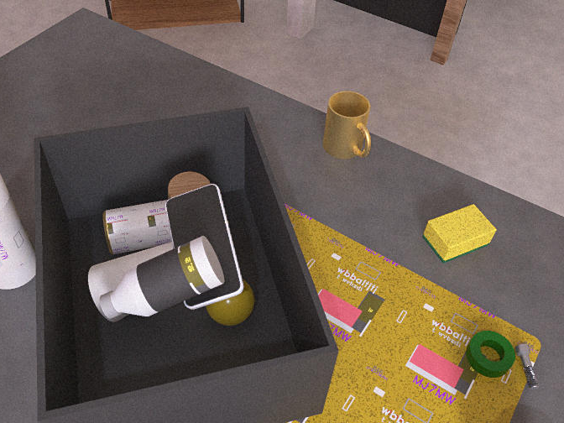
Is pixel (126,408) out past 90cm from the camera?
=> No.
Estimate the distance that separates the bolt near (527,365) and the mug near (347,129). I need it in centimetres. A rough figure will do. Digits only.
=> 45
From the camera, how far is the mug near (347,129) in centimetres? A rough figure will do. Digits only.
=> 99
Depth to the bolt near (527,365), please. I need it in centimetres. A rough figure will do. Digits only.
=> 78
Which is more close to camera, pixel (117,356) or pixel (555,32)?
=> pixel (117,356)
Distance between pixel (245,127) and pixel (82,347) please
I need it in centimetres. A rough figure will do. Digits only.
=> 38
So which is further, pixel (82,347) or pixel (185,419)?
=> pixel (82,347)
